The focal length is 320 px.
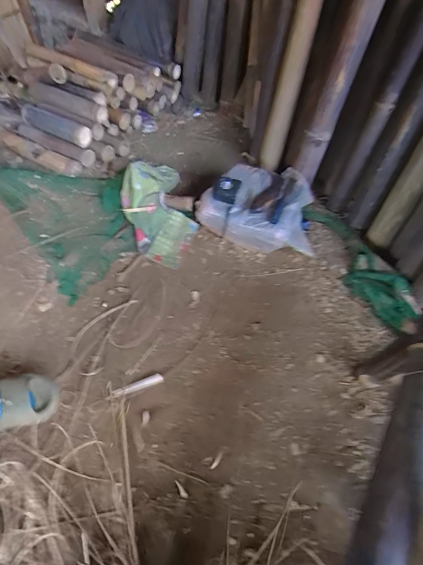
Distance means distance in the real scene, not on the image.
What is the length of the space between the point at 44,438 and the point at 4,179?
3.019 feet

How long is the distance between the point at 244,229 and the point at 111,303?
458mm

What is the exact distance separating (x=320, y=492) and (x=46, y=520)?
0.577m

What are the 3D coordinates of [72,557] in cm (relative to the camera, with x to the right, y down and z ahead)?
(-26.8, 53.1, 62.5)

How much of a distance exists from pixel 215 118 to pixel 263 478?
1.335 m

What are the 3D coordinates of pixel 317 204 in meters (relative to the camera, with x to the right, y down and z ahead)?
(0.391, -0.287, 1.193)

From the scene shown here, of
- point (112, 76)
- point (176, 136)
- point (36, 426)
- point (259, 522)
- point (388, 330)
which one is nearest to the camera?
point (259, 522)

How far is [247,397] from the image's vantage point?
2.697ft

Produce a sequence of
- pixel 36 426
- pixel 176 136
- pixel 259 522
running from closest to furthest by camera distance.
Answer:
1. pixel 259 522
2. pixel 36 426
3. pixel 176 136

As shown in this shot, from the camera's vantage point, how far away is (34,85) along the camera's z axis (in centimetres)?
126.3

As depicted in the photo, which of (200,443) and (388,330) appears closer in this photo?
(200,443)

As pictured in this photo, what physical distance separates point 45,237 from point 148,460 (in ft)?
2.485

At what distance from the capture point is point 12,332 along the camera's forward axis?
89.2 centimetres

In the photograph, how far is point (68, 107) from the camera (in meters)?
1.222

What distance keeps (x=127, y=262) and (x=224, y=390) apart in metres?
0.499

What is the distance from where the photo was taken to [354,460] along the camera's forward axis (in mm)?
750

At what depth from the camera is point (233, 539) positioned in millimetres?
670

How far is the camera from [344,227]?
113.3cm

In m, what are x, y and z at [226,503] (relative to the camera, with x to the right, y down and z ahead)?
(0.033, 0.482, 0.705)

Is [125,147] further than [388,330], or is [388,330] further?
[125,147]

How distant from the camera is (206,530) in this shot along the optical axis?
67.7 centimetres

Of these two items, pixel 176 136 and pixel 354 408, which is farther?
pixel 176 136

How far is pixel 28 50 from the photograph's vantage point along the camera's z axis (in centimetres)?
127.1
